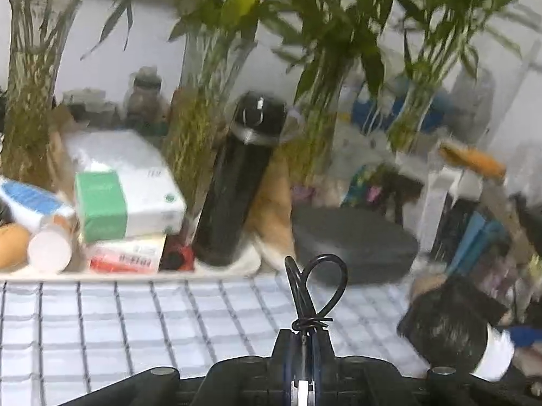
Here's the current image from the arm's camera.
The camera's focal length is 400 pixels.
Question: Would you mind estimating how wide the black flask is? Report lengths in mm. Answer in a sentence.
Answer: That'd be about 61 millimetres.

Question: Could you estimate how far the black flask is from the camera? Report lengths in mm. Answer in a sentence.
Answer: It's 445 millimetres away.

